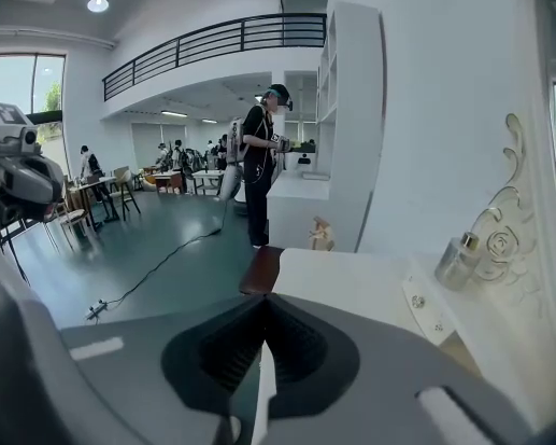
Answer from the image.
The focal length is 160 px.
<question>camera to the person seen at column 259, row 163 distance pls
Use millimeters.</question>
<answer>That's 1389 millimeters.</answer>
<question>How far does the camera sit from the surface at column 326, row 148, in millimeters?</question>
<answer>The depth is 1443 millimeters.</answer>
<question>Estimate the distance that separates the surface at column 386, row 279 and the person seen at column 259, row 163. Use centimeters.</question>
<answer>That's roughly 129.7 centimeters.</answer>
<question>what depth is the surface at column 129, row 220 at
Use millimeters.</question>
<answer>Depth: 2327 millimeters.</answer>
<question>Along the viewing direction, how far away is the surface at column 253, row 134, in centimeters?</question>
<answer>The surface at column 253, row 134 sits about 128.0 centimeters away.</answer>
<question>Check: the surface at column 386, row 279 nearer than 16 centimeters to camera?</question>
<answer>no</answer>
